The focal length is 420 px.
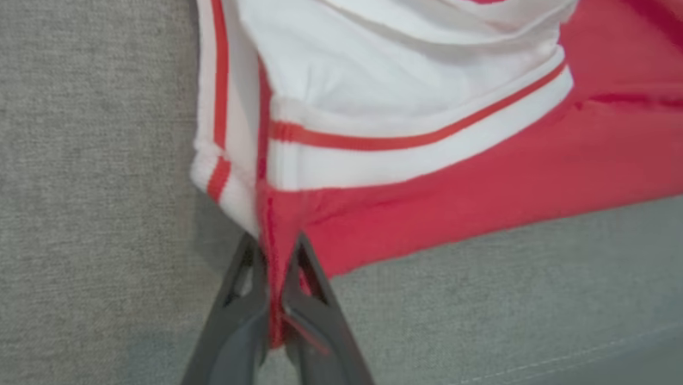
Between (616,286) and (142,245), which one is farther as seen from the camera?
(616,286)

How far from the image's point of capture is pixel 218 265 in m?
0.134

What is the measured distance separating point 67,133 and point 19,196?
0.024 meters

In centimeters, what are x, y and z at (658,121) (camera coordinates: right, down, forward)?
(14.8, -3.3, 21.4)

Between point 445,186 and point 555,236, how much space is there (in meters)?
0.065

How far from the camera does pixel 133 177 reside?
127 millimetres

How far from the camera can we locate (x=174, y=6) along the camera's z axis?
143mm

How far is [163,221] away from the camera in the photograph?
12.9cm

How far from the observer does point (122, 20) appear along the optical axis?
135 mm

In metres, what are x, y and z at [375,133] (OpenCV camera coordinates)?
(0.011, -0.019, 0.139)

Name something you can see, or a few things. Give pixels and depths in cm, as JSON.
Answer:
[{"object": "white sleeve", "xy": [380, 53], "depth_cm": 15.2}]

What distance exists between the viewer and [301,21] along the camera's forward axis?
139 millimetres

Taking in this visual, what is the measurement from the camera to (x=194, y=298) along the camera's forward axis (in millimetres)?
130

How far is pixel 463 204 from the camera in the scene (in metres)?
0.171

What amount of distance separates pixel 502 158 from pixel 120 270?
149 mm

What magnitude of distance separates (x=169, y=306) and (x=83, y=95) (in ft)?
0.240

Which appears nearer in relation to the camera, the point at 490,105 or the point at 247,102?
the point at 247,102

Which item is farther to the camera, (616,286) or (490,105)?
(616,286)
